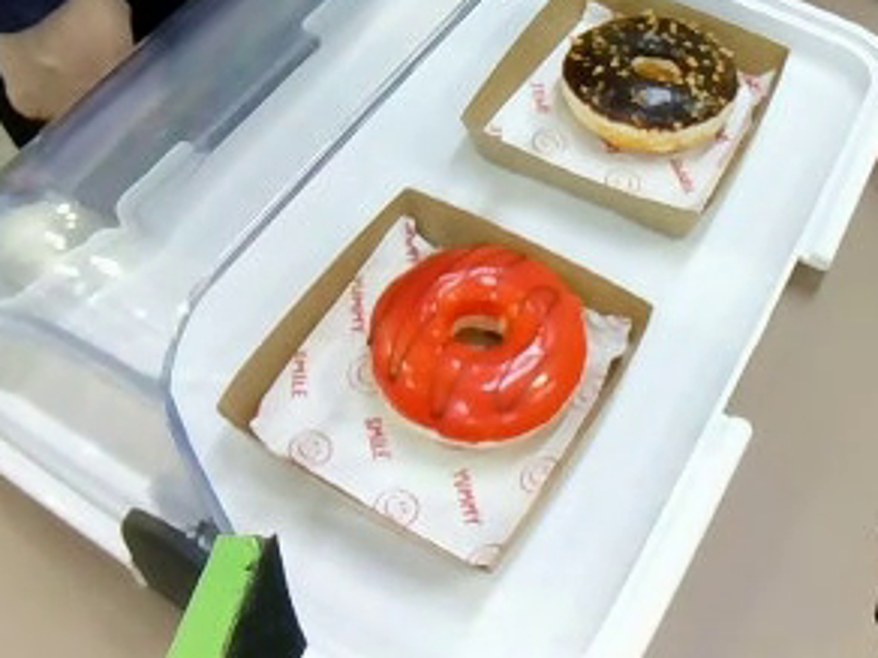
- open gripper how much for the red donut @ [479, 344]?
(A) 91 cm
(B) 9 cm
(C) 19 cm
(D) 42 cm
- (B)
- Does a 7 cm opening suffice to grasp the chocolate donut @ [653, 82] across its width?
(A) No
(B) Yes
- (A)
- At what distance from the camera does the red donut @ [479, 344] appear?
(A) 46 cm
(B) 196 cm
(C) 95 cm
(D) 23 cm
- (A)
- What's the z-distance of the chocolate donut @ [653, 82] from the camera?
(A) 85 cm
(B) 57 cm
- (B)
